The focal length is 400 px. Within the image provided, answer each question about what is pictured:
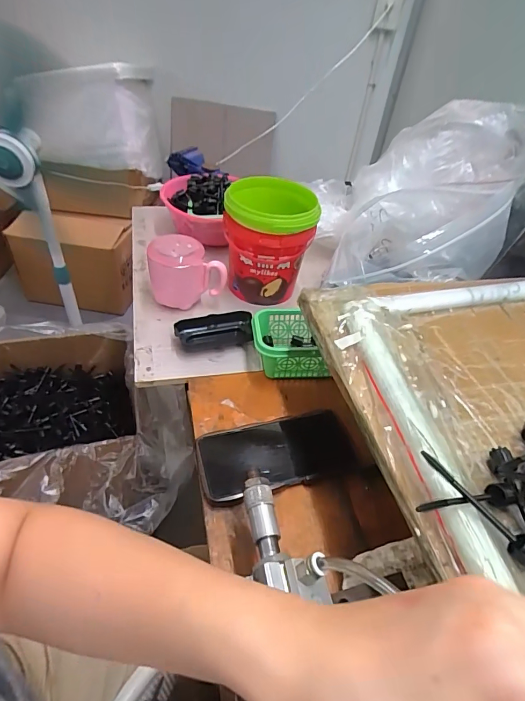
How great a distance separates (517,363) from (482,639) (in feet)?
1.05

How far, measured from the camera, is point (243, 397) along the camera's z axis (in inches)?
19.33

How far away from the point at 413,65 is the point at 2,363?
5.479 feet

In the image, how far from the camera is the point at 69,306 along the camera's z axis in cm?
122.6

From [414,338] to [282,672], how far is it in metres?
0.31

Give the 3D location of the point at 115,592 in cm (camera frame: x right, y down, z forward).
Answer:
(-7.3, 11.9, 20.0)

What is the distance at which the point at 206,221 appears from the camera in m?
0.68

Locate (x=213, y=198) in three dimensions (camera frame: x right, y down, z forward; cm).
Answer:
(-8.5, -26.6, 70.7)

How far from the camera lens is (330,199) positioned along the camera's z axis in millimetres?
711

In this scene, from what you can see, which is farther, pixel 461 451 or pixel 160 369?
pixel 160 369

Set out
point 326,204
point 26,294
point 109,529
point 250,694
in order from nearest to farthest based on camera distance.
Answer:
point 250,694 < point 109,529 < point 326,204 < point 26,294

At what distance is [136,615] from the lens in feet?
0.63

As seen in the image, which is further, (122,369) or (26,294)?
(26,294)

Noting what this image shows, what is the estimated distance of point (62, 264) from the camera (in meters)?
1.14

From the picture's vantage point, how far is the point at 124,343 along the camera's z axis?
915mm

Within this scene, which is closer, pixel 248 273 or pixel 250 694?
pixel 250 694

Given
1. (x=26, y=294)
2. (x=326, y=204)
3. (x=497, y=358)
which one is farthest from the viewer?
(x=26, y=294)

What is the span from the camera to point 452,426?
1.049 ft

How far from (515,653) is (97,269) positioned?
1689 millimetres

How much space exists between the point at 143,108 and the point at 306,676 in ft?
5.67

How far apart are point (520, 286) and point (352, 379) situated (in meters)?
0.26

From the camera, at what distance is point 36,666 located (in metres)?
0.39

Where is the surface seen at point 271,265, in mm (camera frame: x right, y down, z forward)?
(13, -121, 581)
